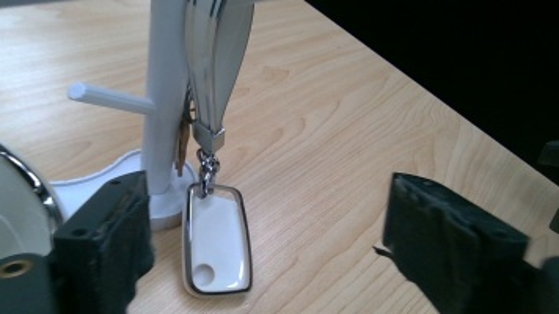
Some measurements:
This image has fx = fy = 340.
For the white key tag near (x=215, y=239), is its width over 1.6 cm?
Yes.
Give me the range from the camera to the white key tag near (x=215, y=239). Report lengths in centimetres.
Approx. 20.3 cm.
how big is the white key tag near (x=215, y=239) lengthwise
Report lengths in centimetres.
Approx. 6.8 cm.
